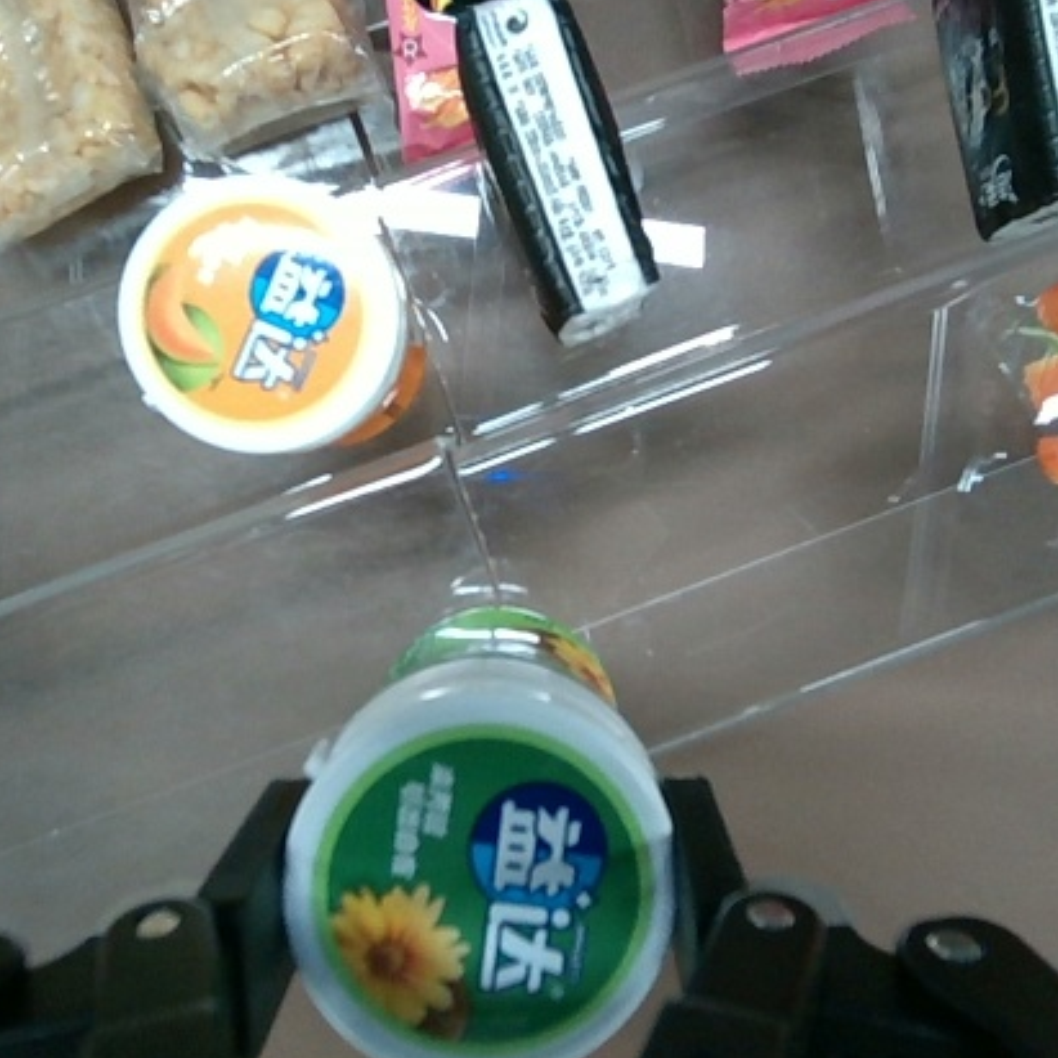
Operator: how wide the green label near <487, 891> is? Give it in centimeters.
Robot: I'd say 4.4 centimeters.
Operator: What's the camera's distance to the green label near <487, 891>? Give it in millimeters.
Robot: Approximately 132 millimeters.
